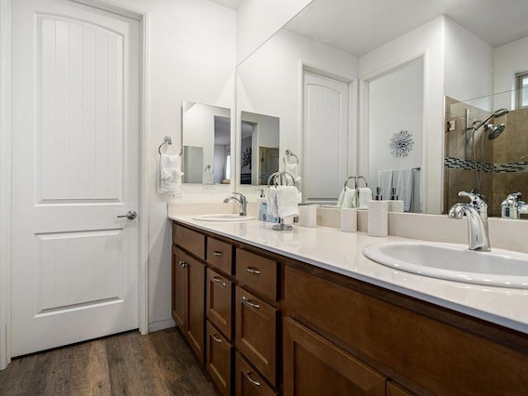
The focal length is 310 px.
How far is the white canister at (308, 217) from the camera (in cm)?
170.7
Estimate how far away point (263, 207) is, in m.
2.029
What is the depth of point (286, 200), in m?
1.535
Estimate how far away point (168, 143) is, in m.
2.252
